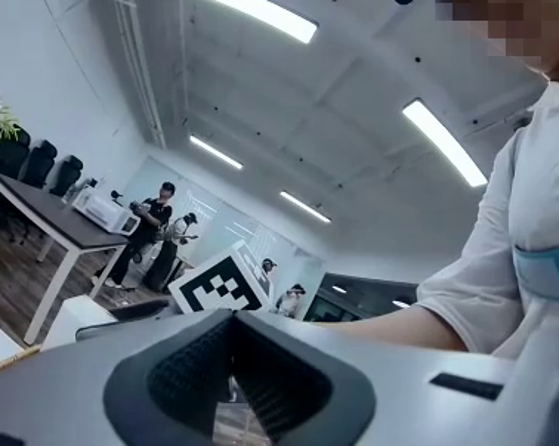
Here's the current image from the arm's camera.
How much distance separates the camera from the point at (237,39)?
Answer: Estimated at 2476 mm.
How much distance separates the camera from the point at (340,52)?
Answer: Estimated at 2223 mm.
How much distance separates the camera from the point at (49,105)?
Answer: Estimated at 1531 mm.
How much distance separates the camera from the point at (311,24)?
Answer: Estimated at 1305 mm.
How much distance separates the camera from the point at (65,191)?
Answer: Estimated at 2386 mm.
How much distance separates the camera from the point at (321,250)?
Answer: Estimated at 5796 mm.
